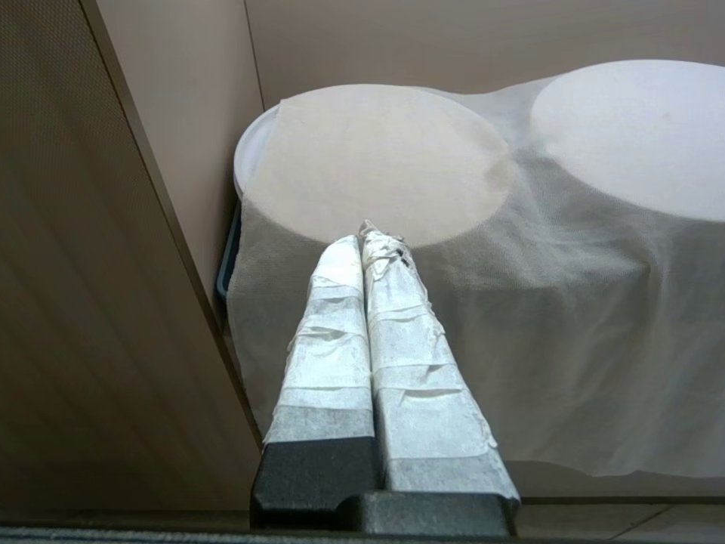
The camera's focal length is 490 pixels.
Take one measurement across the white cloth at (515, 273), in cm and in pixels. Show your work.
Actual size ≈ 39.1 cm
Edge pixels: (515, 86), (515, 462)
Size in pixels = 462 - 86 = 376 px
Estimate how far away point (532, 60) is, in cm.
56.8
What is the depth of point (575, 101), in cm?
45.1
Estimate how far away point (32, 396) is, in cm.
45.7
